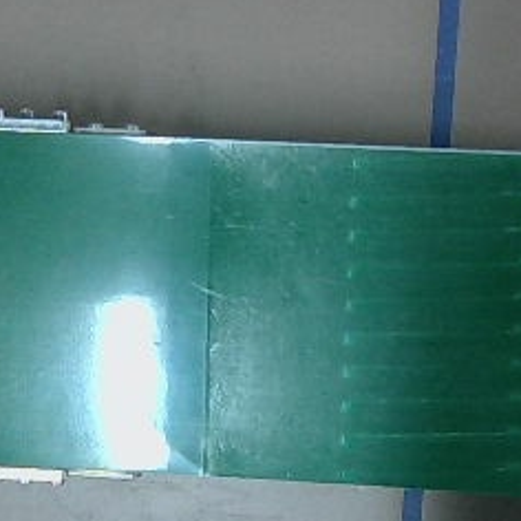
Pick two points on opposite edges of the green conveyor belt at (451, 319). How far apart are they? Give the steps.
Real size ≈ 14.4 cm
Endpoints: (443, 485), (460, 150)
Size in pixels = √((460 - 443)² + (485 - 150)²) = 335 px
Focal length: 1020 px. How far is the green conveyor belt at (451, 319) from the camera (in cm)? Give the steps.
Depth = focal length · real size / size in pixels = 1020 · 14.4 / 335 = 43.8 cm
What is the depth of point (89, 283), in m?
0.447
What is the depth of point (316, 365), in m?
0.445
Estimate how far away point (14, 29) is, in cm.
50.9
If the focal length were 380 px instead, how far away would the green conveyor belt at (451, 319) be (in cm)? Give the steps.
Depth = focal length · real size / size in pixels = 380 · 14.4 / 335 = 16.3 cm
